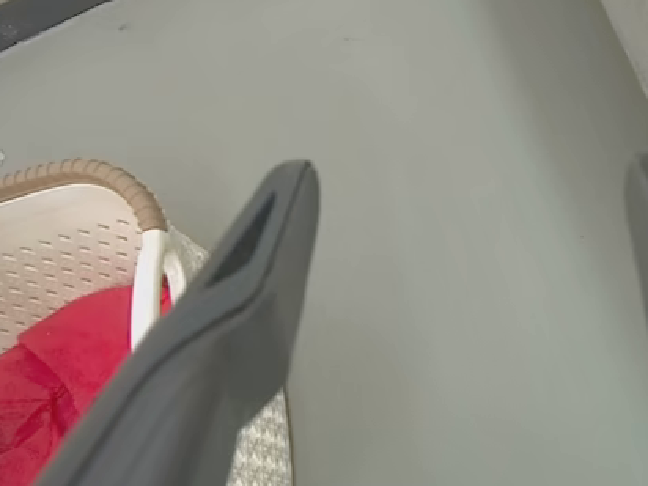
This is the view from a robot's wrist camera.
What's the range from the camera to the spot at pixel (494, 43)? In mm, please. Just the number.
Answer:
475
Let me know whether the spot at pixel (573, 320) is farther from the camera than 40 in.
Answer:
no
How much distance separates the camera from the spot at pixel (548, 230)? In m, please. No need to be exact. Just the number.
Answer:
0.42
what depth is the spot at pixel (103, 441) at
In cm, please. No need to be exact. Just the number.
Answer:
7
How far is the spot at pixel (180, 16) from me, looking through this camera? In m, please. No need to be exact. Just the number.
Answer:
0.60
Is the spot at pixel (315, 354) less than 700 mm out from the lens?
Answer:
yes
